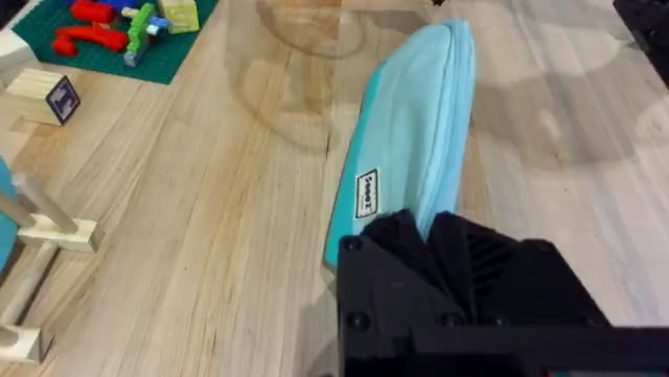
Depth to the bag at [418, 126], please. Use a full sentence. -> The estimated depth of the bag at [418, 126] from the camera is 230 mm.
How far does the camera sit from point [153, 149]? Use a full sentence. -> The depth at point [153, 149] is 300 mm.
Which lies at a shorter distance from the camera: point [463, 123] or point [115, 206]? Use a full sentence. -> Point [463, 123] and point [115, 206] differ in depth, and the closer of them is point [463, 123].
